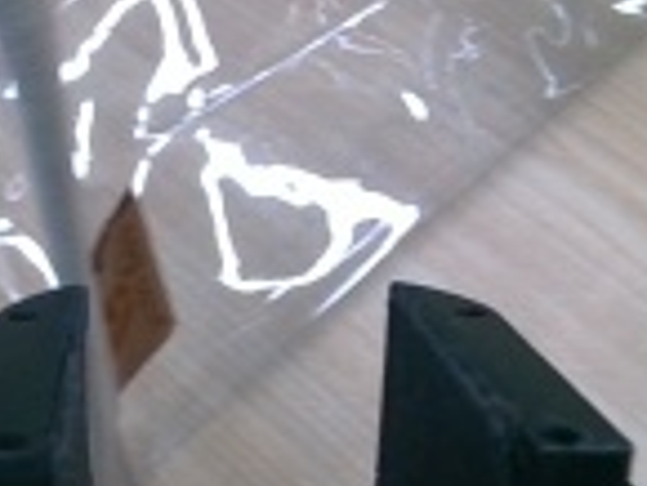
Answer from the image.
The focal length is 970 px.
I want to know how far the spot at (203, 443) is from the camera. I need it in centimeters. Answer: Maybe 17.1cm.
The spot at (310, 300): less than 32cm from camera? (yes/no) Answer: Yes
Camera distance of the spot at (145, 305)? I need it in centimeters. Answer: That's 13.6cm.
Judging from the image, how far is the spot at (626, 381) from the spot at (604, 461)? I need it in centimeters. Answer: approx 11.3cm
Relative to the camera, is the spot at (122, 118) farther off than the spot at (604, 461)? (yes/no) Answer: Yes
